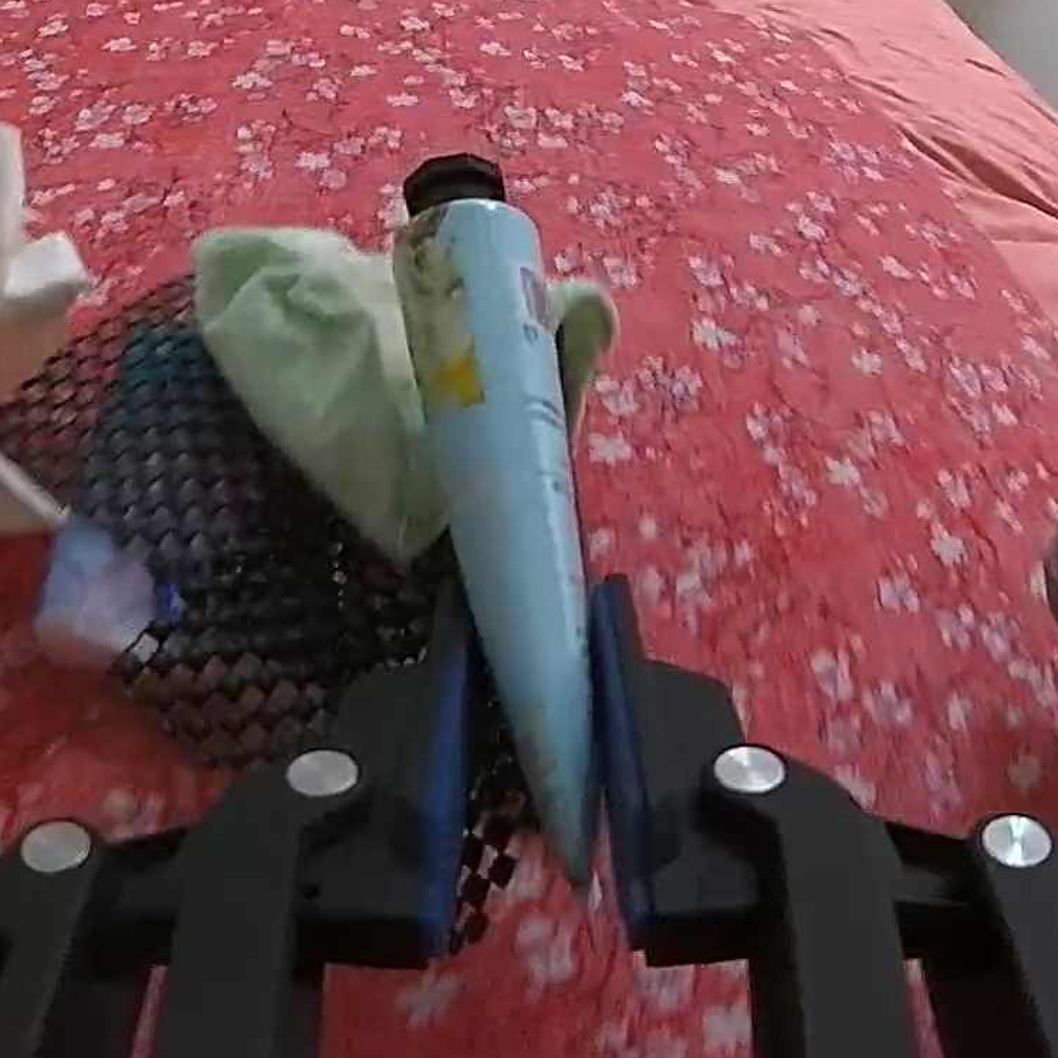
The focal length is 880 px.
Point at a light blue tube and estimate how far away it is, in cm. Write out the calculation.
Location: (467, 262)
Opposite edges: (451, 531), (575, 511)
Size in the image = √((575 − 451)² + (531 − 511)²) = 126 px
True size ≈ 1.7 cm
Distance = focal length × true size ÷ size in the image = 880 × 1.7 ÷ 126 = 11.9 cm
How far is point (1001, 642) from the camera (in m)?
0.198
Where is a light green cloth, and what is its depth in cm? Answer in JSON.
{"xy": [294, 313], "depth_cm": 14.9}
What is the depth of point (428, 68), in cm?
31.1
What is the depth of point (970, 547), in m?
0.218
